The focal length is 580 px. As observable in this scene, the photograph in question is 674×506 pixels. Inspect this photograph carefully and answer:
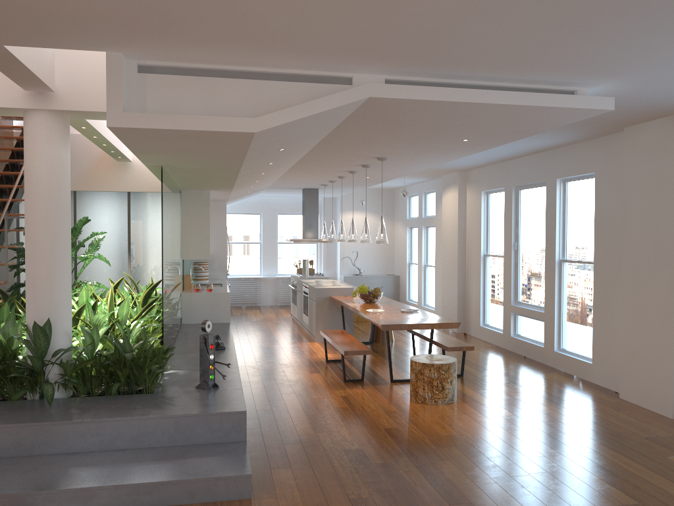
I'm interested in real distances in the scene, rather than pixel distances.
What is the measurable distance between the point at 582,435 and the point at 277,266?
964 centimetres

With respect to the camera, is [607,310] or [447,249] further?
[447,249]

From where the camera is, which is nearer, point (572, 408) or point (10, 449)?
point (10, 449)

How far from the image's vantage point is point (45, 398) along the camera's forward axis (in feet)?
13.8

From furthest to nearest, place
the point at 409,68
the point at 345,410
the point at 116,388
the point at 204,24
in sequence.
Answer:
1. the point at 345,410
2. the point at 116,388
3. the point at 409,68
4. the point at 204,24

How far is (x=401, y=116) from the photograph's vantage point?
14.5 feet

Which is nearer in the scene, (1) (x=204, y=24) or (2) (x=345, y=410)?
(1) (x=204, y=24)

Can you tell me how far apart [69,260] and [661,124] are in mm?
5276

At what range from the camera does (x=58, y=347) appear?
453cm

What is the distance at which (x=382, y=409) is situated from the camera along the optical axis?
547cm

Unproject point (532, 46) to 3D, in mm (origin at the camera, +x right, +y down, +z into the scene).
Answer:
(1113, -1177, 3330)

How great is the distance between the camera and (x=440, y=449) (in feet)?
14.6

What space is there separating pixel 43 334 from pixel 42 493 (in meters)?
1.34

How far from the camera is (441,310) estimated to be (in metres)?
10.5

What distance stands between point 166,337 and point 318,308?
11.5 feet

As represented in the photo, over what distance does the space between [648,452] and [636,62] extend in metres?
2.83

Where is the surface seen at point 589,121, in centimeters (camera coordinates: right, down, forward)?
(238, -124, 549)

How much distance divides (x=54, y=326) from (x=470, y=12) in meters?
3.71

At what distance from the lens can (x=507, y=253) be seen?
27.6ft

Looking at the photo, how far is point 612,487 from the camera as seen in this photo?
378cm

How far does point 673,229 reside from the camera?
519 cm

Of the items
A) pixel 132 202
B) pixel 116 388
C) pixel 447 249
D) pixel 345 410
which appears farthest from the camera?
pixel 447 249

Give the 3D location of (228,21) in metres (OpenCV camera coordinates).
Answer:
(-0.55, -1.17, 2.95)
